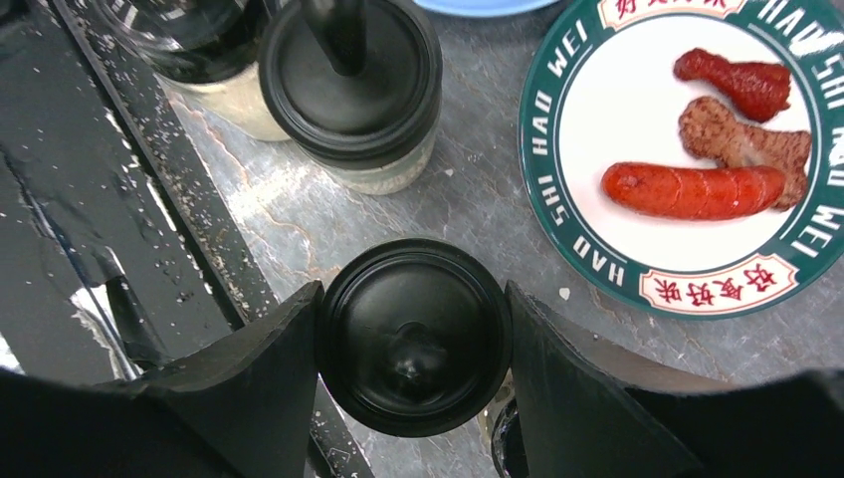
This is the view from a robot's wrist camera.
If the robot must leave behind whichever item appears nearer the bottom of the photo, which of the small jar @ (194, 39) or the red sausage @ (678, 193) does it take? The small jar
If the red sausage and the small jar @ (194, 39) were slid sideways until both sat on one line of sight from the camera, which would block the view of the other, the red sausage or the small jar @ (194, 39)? The small jar
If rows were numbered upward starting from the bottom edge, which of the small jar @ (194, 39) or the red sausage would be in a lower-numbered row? The red sausage
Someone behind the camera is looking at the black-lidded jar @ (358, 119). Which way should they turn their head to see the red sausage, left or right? Right
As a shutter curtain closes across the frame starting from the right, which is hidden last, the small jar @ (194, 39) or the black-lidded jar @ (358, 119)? The small jar
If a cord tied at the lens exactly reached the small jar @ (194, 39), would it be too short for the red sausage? Yes
